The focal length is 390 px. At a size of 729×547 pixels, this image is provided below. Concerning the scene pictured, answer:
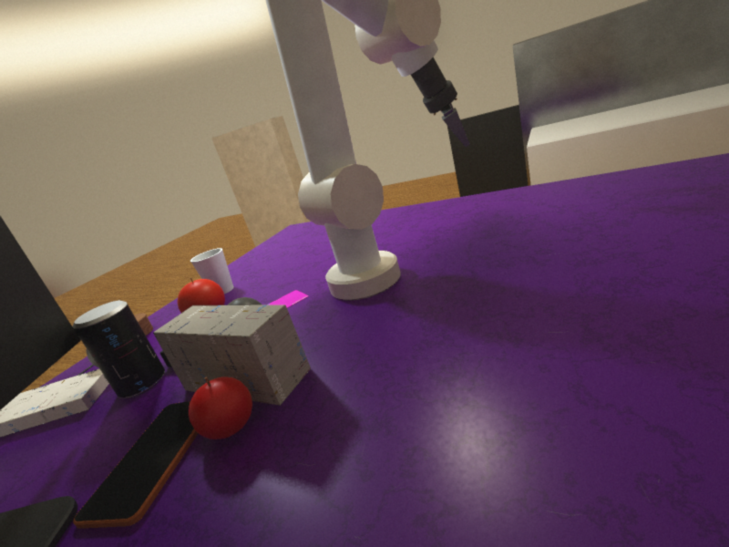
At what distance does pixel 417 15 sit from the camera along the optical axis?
588mm

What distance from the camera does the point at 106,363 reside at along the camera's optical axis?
0.506 m

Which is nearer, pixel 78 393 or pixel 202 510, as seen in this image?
pixel 202 510

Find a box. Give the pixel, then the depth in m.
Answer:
[236, 348], 0.413 m

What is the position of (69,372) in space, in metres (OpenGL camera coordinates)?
(-0.508, -0.170, -0.668)

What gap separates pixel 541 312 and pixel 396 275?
241mm

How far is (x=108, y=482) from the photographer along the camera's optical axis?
378 millimetres

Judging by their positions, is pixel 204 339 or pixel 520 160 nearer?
pixel 204 339

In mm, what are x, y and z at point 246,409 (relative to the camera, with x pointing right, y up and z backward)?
(-120, -139, -396)

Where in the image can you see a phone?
(140,471)

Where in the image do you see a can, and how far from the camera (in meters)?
[119,348], 0.506 meters

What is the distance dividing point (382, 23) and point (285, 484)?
62.3cm

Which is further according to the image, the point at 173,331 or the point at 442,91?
the point at 442,91

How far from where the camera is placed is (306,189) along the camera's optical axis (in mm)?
606

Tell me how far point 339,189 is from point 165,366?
1.231 ft

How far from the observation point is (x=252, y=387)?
1.424 feet

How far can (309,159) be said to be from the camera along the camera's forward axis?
0.572 m

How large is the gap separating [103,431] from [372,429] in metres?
0.351

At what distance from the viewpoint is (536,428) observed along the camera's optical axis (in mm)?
312

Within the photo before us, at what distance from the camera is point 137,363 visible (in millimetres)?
522
